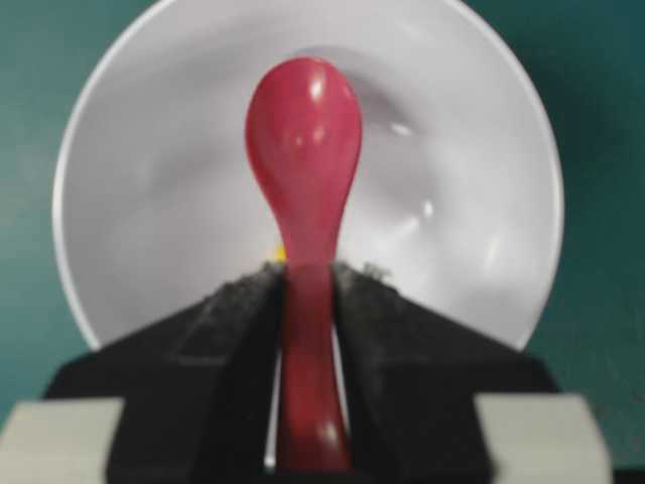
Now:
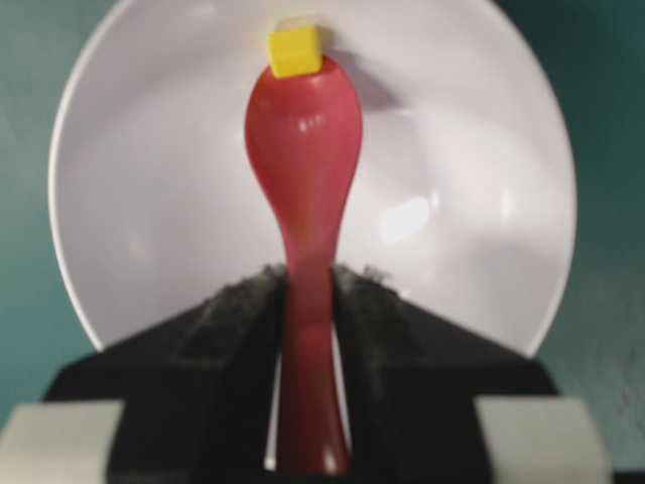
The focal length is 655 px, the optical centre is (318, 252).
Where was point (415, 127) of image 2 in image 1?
[414, 142]
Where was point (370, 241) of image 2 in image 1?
[359, 249]
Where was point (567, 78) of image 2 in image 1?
[554, 120]
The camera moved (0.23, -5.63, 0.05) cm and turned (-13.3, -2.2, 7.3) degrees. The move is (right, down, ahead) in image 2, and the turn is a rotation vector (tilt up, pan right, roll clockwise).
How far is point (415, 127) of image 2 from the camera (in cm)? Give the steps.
Match in image 1: (414, 142)
Lens distortion: small
Corrected for the turn = (414, 142) rotated by (13.3, 2.2, -7.3) degrees = (422, -39)
Parallax in y = -39 - 127 = -166 px
Pixels from centre = -39 - 252 = -291 px
Depth = (focal length × move down - pixels from centre × move ahead) / parallax = (655 × (-5.63) - (-291) × 0.05) / (-166) = (-3687.65 - (-14.55)) / (-166) = -3673.1 / (-166) = 22.1 cm
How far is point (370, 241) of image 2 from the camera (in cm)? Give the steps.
Match in image 1: (359, 249)
Lens distortion: small
Corrected for the turn = (359, 249) rotated by (13.3, 2.2, -7.3) degrees = (375, 87)
Parallax in y = 87 - 241 = -154 px
Pixels from centre = 87 - 252 = -165 px
Depth = (focal length × move down - pixels from centre × move ahead) / parallax = (655 × (-5.63) - (-165) × 0.05) / (-154) = (-3687.65 - (-8.25)) / (-154) = -3679.4 / (-154) = 23.9 cm
